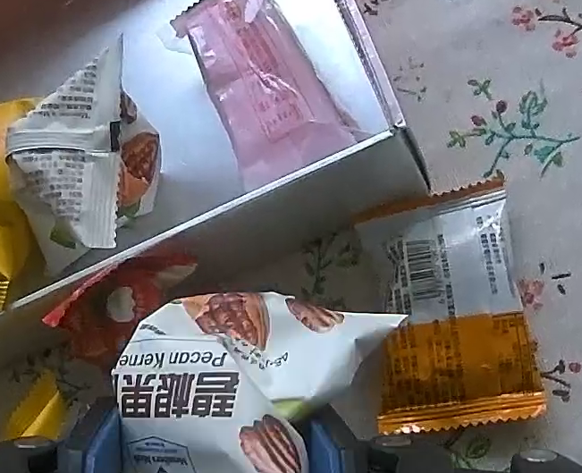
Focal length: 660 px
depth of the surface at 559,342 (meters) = 0.19
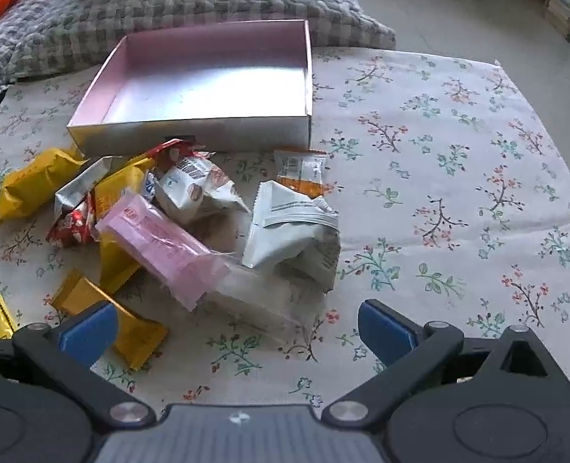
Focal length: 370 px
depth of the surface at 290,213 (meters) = 0.26
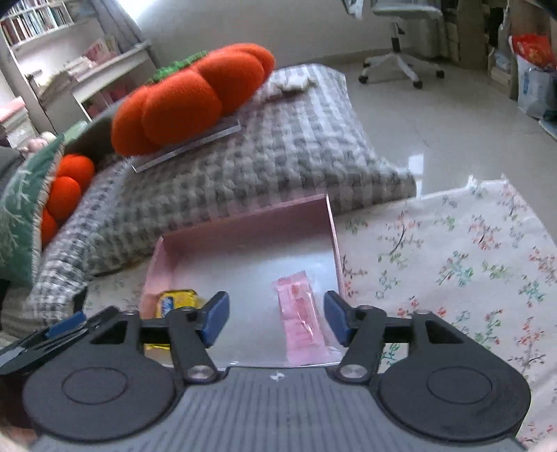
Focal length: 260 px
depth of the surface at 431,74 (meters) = 1.21
